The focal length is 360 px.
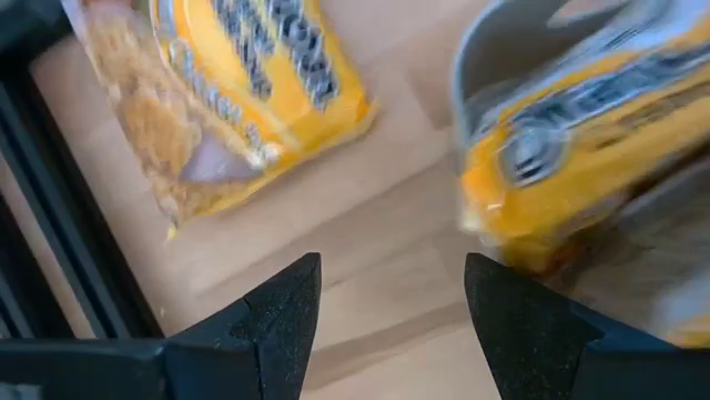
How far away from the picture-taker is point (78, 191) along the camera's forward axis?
0.195 meters

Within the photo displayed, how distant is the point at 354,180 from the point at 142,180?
4.69 inches

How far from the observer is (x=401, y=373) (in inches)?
7.43

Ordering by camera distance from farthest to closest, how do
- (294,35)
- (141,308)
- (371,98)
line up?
(141,308)
(371,98)
(294,35)

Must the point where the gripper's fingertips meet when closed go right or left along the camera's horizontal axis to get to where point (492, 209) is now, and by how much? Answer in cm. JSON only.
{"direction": "right", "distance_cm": 2.1}

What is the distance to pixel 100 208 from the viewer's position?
202 mm

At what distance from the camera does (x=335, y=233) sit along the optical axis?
18.7 cm

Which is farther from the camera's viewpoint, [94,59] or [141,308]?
[141,308]

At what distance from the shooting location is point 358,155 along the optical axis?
0.599 ft

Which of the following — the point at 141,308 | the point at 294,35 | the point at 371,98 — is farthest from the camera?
the point at 141,308

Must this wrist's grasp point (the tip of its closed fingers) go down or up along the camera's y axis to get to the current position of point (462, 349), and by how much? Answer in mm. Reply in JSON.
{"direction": "down", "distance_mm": 56}

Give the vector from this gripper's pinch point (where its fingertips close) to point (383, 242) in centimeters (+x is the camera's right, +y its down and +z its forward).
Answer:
(0.3, 0.1, 7.5)

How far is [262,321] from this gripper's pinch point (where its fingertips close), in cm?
5.3

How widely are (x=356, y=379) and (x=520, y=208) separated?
0.490ft

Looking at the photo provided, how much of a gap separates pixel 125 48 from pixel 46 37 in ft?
0.233

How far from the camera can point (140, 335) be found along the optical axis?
0.632ft

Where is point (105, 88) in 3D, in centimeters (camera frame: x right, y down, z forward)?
(-11.6, -5.3, 16.4)

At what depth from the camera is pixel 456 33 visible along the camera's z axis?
6.78 inches

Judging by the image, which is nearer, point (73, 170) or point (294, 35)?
point (294, 35)

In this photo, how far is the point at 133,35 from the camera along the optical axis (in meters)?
0.159

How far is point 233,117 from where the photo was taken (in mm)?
154

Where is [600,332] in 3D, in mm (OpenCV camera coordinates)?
(41, 22, 61)

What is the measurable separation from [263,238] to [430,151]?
0.323ft

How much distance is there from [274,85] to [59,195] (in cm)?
13.7

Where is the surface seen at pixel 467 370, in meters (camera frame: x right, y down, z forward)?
(0.056, 0.086, 0.184)

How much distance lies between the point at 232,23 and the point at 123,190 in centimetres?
11.4

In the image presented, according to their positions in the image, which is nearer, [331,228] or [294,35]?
[294,35]
